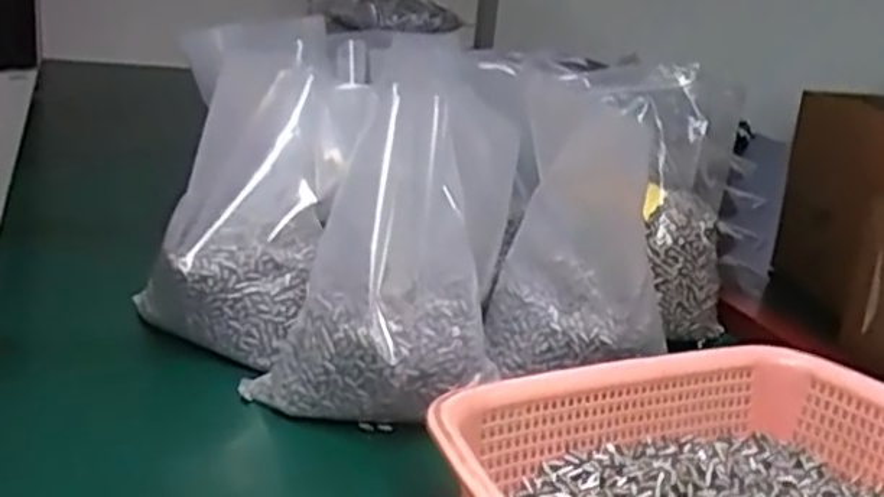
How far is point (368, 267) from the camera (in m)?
0.50
